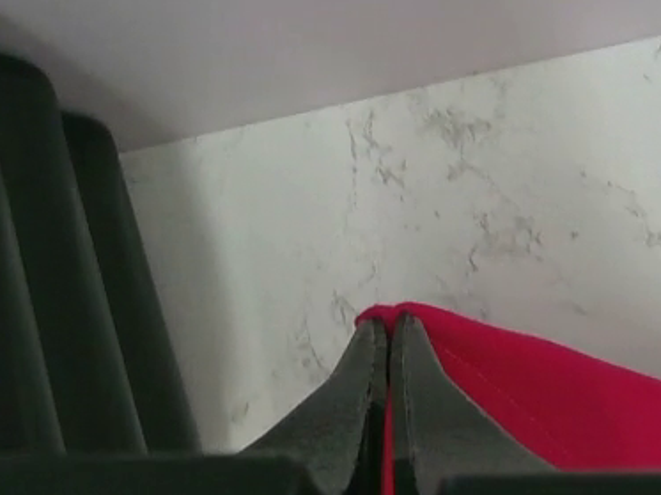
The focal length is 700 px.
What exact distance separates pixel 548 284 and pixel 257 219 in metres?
0.160

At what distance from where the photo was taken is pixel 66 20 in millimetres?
296

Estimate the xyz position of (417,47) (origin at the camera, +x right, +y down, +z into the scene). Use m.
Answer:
(0.045, -0.102, 0.351)

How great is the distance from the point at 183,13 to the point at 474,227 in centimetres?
17.6

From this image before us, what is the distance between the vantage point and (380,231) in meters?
0.372

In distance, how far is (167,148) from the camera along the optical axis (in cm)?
40.8

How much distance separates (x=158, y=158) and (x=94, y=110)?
0.166ft

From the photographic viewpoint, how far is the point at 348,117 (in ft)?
1.290

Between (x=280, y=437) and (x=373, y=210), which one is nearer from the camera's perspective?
(x=280, y=437)

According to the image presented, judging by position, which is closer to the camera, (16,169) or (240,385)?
(16,169)

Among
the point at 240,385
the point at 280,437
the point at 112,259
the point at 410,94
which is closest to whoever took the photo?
the point at 280,437

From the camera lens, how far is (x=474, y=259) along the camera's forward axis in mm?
359

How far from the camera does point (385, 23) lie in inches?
12.96

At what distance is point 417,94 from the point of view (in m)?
0.389

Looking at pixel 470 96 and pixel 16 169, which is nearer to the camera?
pixel 16 169

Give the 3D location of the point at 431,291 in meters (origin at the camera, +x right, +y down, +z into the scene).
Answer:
(0.053, 0.023, 0.359)

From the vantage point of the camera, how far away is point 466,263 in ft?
1.179

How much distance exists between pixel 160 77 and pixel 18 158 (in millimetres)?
85

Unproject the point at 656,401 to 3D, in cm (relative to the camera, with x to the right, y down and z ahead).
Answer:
(12.2, 5.8, 25.0)

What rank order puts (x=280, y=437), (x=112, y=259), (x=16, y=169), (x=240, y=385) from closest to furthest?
(x=280, y=437)
(x=16, y=169)
(x=112, y=259)
(x=240, y=385)

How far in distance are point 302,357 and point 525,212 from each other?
14.0 cm

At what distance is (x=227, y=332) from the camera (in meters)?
0.373

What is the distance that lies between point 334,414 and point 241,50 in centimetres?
27.0
